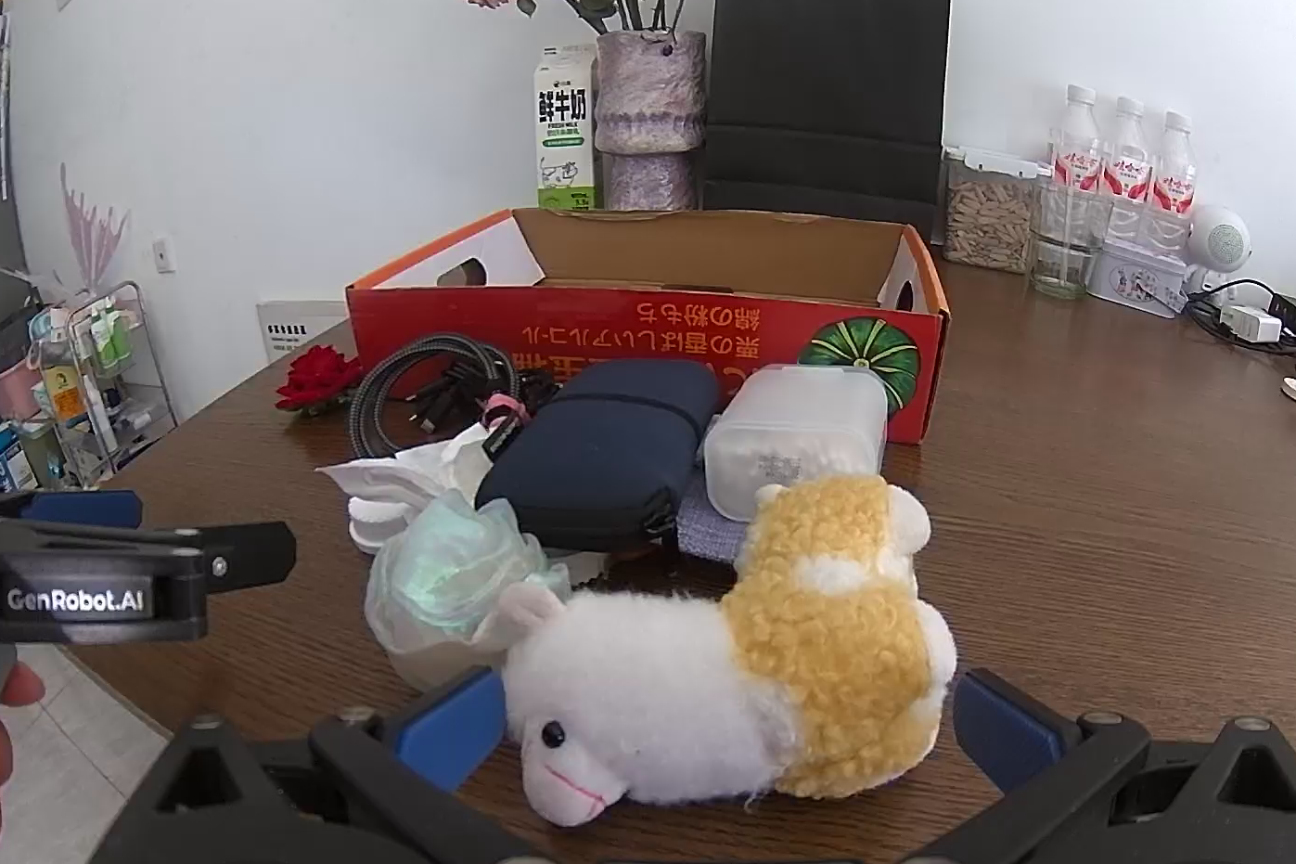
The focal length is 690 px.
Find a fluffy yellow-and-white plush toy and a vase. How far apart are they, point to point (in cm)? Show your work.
Fluffy yellow-and-white plush toy: at (804, 683), depth ≈ 15.2 cm
Vase: at (649, 101), depth ≈ 65.7 cm
Offset across the image ≈ 49.6 cm
Depth offset = 65.7 − 15.2 = 50.5 cm
Distance = √(offset across the image² + depth offset²) = √(49.6² + 50.5²) = 70.8 cm
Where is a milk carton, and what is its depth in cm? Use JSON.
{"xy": [568, 68], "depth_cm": 67.8}
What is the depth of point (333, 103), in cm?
84.9
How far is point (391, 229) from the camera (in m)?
0.960
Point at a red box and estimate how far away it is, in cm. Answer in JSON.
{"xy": [758, 310], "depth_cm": 31.1}
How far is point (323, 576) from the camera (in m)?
0.250
